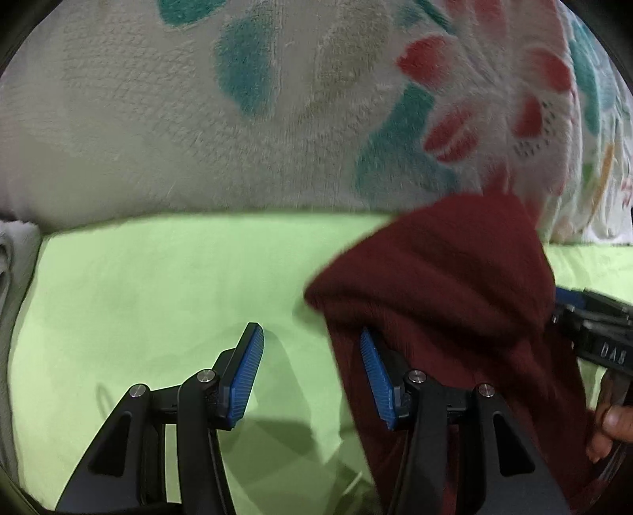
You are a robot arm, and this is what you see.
How far off is the point at 294,237 from the lime-green sheet at 158,285?
3.4 in
How far off is the point at 151,410 from whoever took this picture?
2.3 in
Is the point at 211,250 nearer to the point the photo was taken from than the maroon ribbed garment at 442,285? Reply YES or NO.
NO
